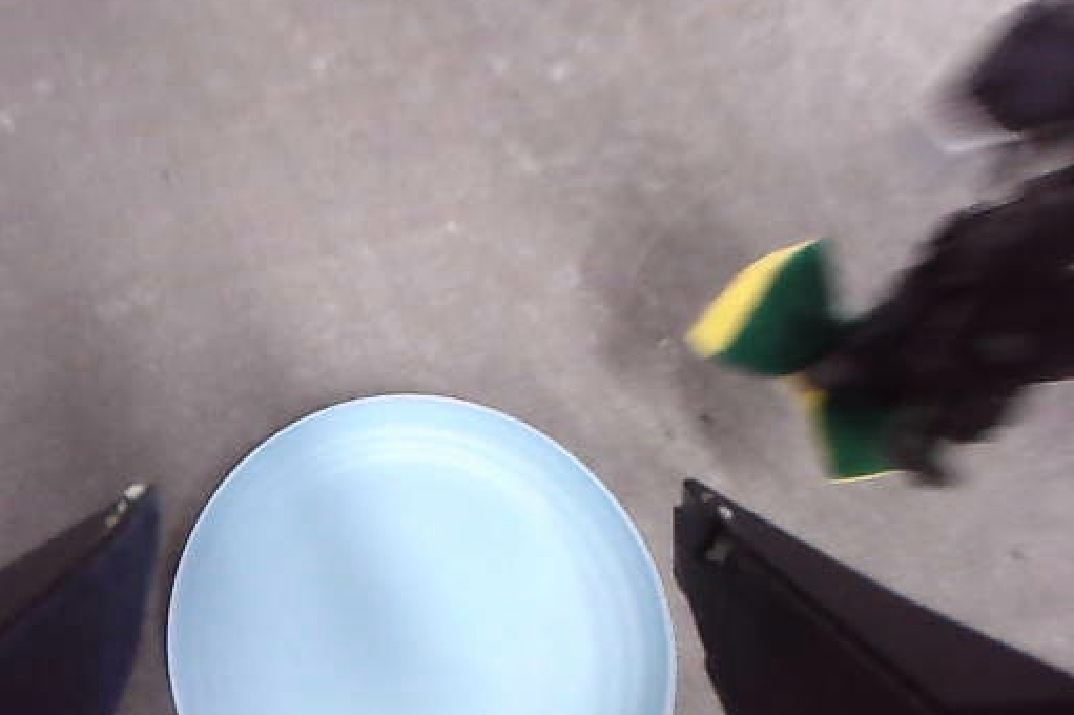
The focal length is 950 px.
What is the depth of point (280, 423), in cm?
44.4
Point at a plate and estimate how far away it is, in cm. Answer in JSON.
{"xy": [423, 627], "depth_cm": 39.6}
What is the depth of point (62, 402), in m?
0.429
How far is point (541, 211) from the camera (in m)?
0.562
